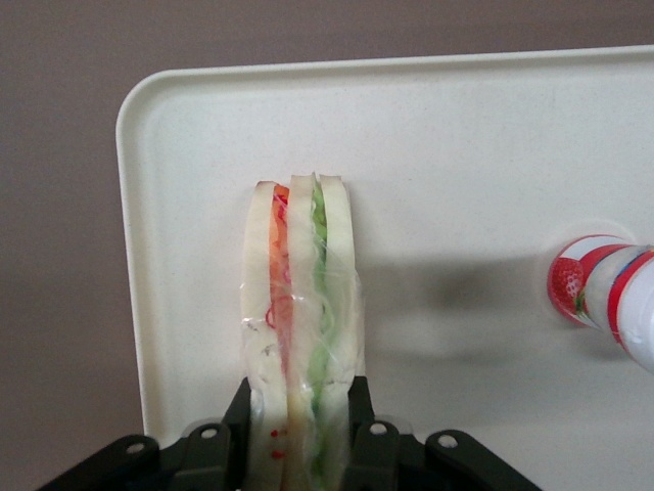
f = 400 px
* **the sandwich at x=301, y=327 distance from lens:** 130mm
* **depth of point x=86, y=411:** 245mm
* **point x=274, y=297 to the sandwich at x=301, y=327 dist:** 14mm
* **point x=274, y=297 distance from viewpoint:** 135mm
* **depth at point x=476, y=70:** 206mm
* **direct distance point x=237, y=292–point x=512, y=408:** 171mm
